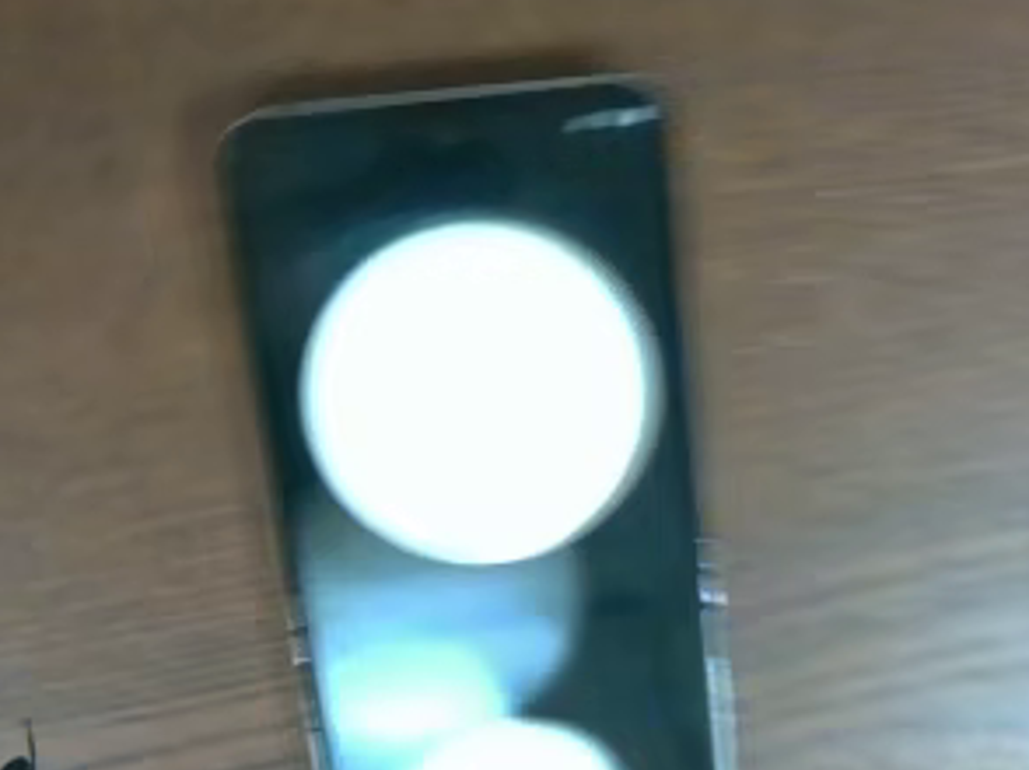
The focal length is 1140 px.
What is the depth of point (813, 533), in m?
0.203
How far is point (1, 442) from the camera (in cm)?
18.2
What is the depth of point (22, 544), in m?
0.186
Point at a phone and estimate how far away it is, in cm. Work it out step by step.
Location: (456, 267)
Edge pixels: (286, 579), (700, 533)
Size in pixels = √((700 − 286)² + (579 − 533)²) = 417 px
Real size ≈ 7.0 cm
Distance = focal length × real size / size in pixels = 1140 × 7.0 / 417 = 19.1 cm
